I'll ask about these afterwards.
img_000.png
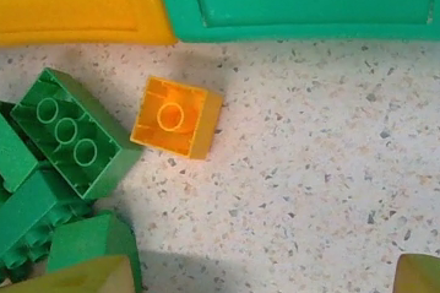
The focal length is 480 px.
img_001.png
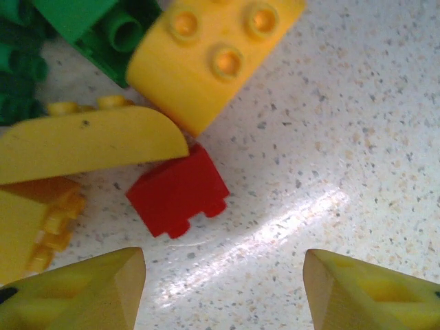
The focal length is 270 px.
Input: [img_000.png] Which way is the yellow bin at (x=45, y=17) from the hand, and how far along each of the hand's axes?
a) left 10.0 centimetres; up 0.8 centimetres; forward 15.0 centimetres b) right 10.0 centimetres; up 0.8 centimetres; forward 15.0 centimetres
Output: a
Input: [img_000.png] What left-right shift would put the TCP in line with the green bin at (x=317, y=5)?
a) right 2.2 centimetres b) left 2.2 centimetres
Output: a
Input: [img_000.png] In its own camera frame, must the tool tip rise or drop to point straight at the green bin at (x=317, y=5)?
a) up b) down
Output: a
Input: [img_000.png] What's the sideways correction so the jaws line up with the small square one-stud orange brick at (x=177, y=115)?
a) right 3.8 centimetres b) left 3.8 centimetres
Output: b
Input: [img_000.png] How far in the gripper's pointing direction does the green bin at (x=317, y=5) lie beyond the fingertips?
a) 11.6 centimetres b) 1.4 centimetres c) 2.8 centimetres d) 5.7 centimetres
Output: a
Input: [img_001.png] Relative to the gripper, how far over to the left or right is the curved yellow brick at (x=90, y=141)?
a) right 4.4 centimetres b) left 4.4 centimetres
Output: b
